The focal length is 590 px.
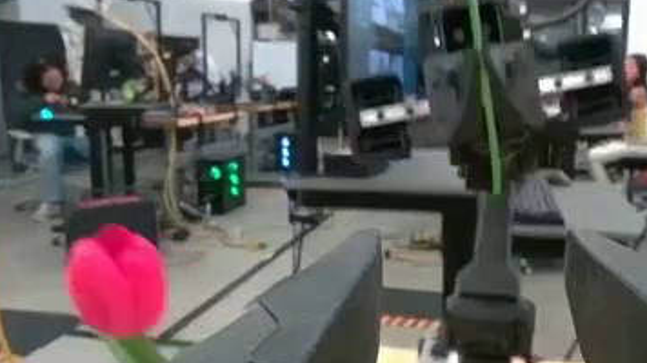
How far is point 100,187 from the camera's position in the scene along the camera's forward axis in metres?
4.45

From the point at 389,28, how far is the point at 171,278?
8.729 feet

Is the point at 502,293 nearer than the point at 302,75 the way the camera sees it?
Yes

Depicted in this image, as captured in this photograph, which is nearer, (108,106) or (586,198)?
(586,198)

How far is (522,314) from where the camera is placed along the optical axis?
590mm

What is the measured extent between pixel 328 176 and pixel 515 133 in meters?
0.98

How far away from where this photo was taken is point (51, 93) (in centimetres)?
462.3

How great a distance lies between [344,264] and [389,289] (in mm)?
3381

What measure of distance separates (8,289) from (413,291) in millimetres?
2278

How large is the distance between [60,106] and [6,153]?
1.99 metres

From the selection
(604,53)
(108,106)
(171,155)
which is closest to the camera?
(604,53)

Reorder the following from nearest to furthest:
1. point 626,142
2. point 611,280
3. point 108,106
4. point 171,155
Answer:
point 611,280
point 626,142
point 108,106
point 171,155

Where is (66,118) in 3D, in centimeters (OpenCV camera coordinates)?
(-172.3, -43.2, 434.1)

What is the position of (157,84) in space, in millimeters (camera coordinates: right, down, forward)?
(-1224, -737, 4684)

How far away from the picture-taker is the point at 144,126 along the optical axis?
469.7 centimetres

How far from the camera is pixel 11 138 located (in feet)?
19.82

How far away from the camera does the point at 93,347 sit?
2878 mm

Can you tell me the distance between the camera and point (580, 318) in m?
0.09

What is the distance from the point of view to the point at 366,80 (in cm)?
40.0

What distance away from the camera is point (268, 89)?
592.9 cm

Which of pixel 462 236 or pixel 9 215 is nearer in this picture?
pixel 462 236

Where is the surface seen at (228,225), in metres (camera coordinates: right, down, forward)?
(-0.717, 0.346, 4.808)

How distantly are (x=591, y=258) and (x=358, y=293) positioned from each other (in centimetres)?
3.8
